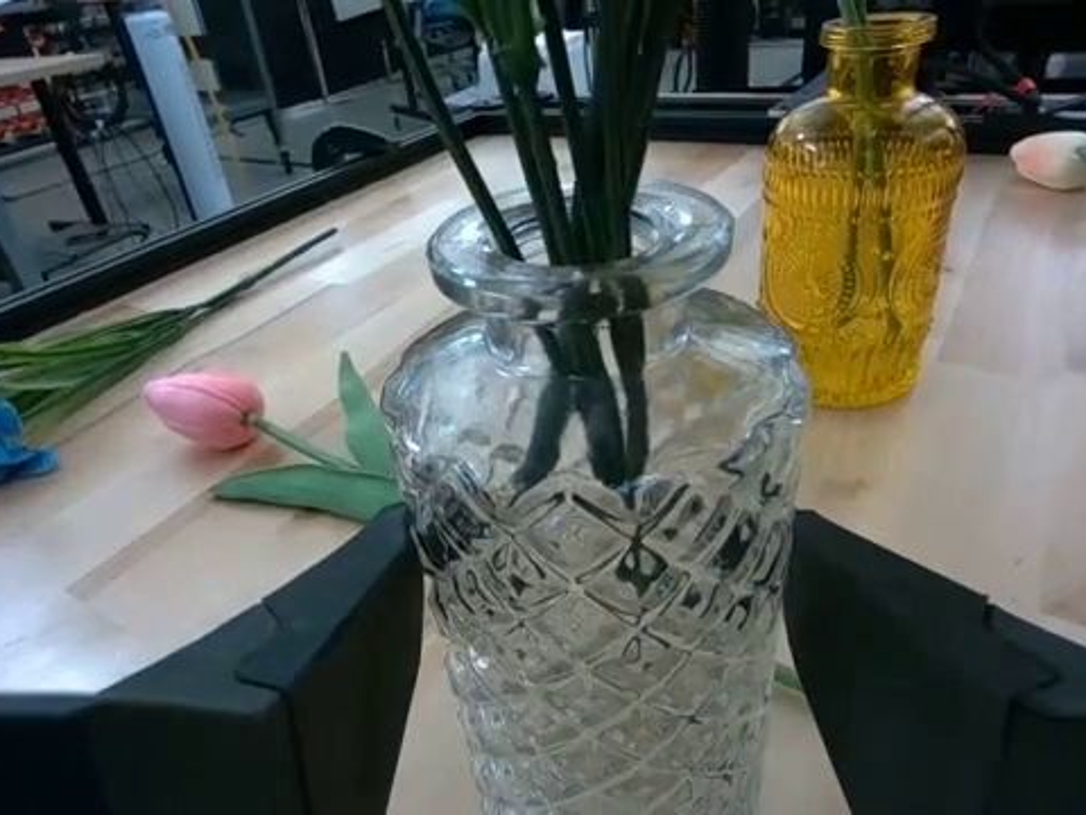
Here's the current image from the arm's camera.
If the gripper ignored the item closer to the image's bottom edge, which of the leaf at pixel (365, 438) or the yellow vase would it pick? the yellow vase
The gripper is over the leaf and must go to the yellow vase. Which way across the image should it move, right or left? right
When a scanner sweeps this picture from top to bottom, does it reach the leaf later than the yellow vase? yes
If I drag the yellow vase straight toward the leaf, which way does it move in the image, right or left? left
